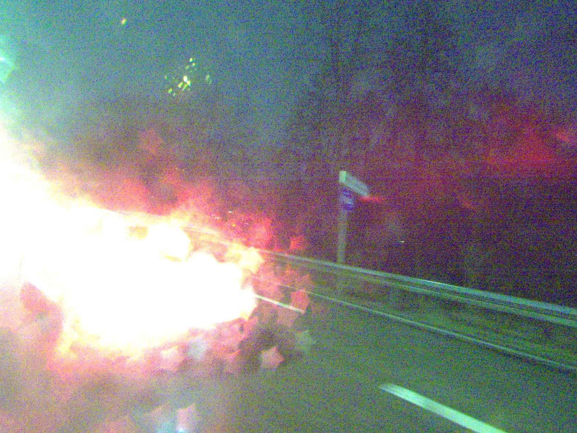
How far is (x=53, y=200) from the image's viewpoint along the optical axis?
58739 millimetres

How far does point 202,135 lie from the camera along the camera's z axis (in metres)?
20.6

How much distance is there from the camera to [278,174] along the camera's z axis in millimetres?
26998

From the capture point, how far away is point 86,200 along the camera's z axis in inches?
1520

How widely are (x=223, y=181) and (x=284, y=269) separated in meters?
11.4

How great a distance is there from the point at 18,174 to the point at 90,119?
14206 mm

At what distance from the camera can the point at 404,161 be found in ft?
68.1

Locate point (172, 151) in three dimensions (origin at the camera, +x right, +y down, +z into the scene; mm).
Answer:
(-7052, -3774, 21771)

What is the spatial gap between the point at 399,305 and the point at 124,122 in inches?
1492

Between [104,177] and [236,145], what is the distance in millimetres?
27836

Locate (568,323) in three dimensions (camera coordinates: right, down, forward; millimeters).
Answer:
(4595, 1692, 5742)

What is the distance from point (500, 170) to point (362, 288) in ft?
37.8

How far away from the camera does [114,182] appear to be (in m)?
43.7

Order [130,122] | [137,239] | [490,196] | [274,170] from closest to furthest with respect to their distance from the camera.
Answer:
[137,239]
[490,196]
[274,170]
[130,122]

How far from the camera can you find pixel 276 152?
25025 millimetres

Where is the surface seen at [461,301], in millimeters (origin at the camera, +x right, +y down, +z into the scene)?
(3414, 1616, 6964)

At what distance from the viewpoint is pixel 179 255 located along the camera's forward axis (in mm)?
3716

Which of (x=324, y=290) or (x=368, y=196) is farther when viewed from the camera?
(x=368, y=196)

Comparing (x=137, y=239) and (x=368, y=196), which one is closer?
(x=137, y=239)

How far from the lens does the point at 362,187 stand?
35.1ft

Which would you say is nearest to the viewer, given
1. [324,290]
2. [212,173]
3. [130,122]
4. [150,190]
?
[324,290]

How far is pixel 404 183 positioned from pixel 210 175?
11.6 meters
